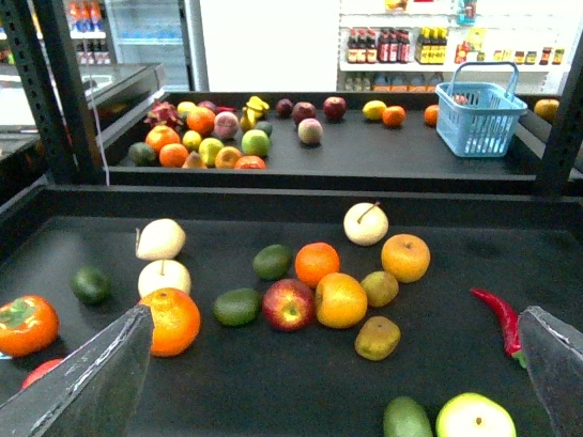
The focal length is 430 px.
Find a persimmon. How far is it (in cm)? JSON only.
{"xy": [21, 325], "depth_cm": 59.8}
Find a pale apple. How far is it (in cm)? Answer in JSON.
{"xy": [163, 276], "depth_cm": 69.0}
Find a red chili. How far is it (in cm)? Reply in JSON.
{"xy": [499, 312], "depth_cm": 69.0}
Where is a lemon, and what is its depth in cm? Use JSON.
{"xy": [211, 146], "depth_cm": 125.7}
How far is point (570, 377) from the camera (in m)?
0.08
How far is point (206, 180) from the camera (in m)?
1.06
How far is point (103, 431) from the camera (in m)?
0.08
